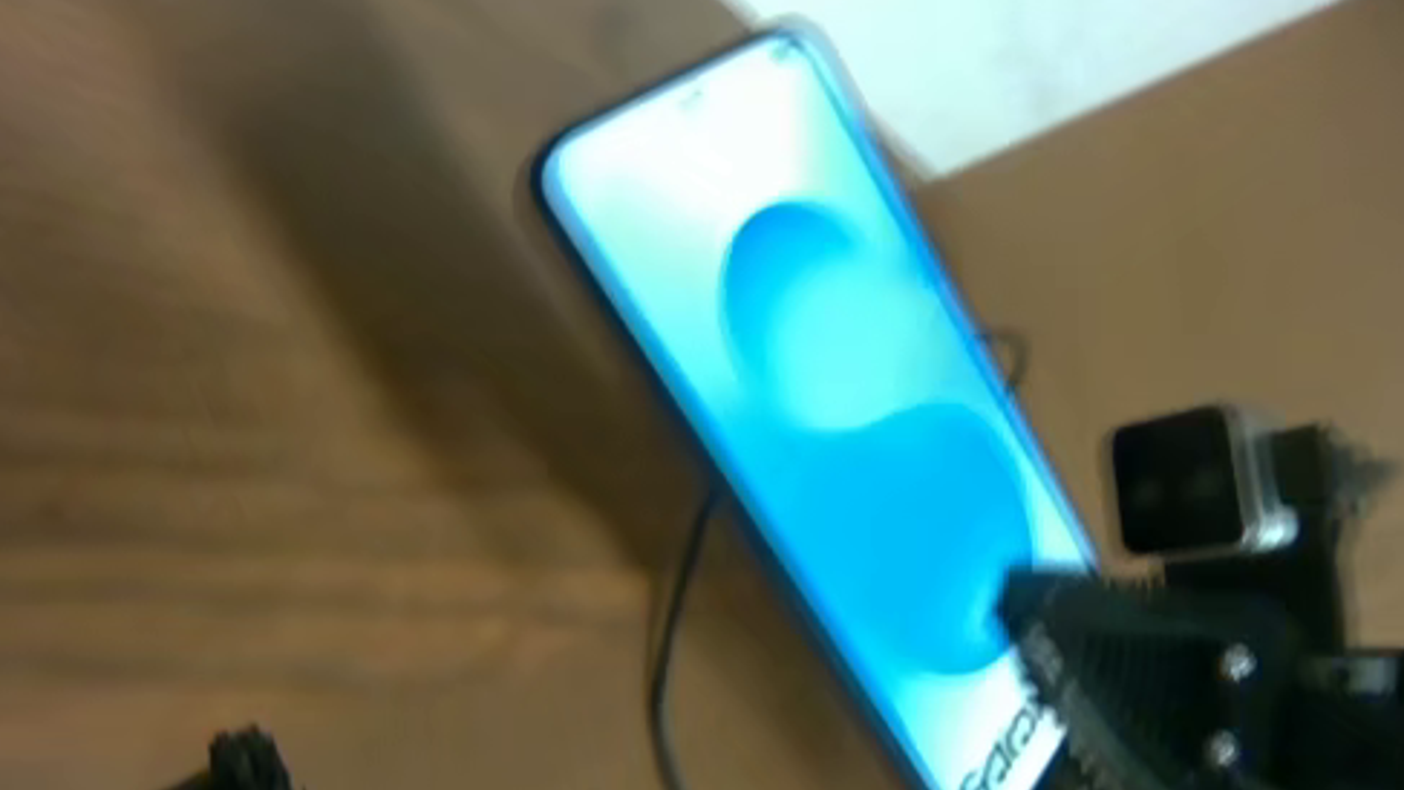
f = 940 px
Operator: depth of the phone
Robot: about 162 mm
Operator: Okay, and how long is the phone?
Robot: about 157 mm
